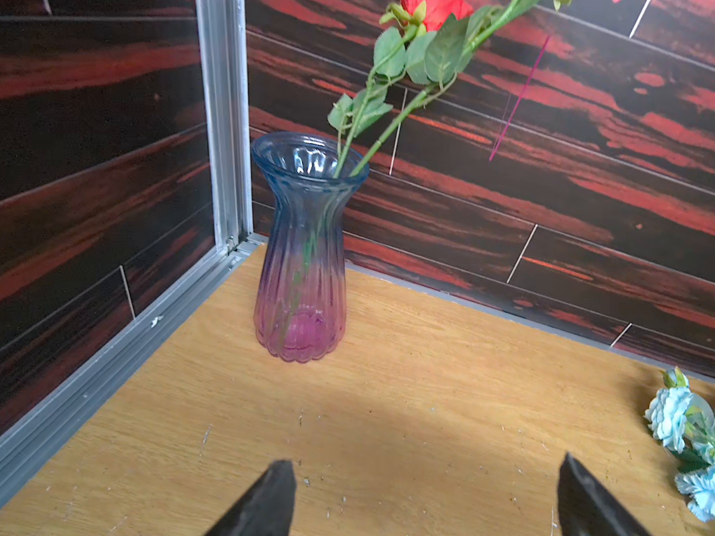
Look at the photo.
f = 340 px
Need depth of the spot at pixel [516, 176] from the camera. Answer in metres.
About 0.430 metres.
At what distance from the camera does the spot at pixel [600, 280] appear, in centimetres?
About 47.1 centimetres.
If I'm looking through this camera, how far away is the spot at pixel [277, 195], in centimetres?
About 32.2 centimetres.
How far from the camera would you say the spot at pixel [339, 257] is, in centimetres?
About 37.8 centimetres.
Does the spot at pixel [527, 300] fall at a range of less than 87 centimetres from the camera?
Yes.
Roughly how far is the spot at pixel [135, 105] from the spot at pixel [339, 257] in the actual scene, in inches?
About 10.0 inches.
